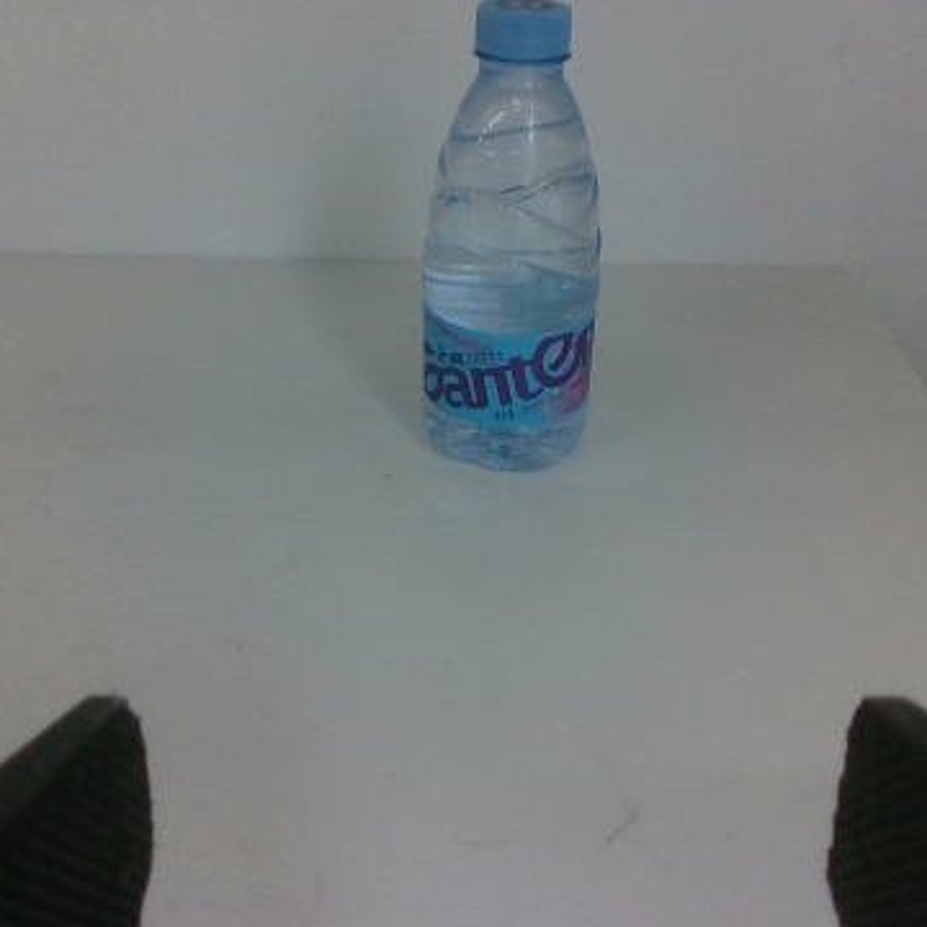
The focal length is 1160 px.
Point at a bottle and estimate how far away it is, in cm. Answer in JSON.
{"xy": [513, 245], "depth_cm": 40.8}
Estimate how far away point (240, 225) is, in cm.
63.9
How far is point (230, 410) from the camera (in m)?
0.501
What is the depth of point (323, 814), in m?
0.309
